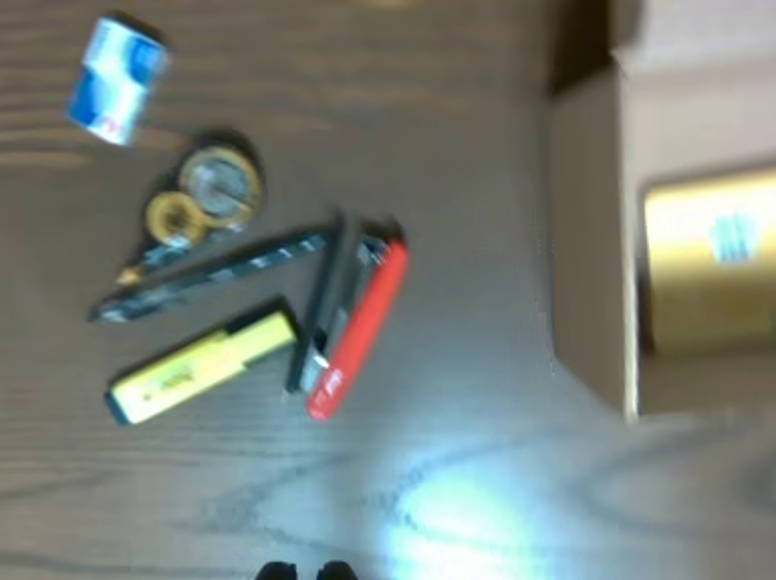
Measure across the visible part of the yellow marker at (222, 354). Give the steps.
Actual span: about 11.5 cm
Edge pixels: (111, 409), (289, 322)
Span in pixels = sqrt((289 - 111)^2 + (409 - 322)^2) = 198 px
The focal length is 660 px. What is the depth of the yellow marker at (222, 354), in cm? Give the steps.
Distance from the camera = focal length * actual span / span in pixels = 660 * 11.5 / 198 = 38.3 cm
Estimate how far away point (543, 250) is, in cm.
34.5
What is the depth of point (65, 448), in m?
0.40
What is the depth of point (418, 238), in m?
0.35
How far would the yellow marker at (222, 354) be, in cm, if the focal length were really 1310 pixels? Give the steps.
Distance from the camera = focal length * actual span / span in pixels = 1310 * 11.5 / 198 = 76.1 cm
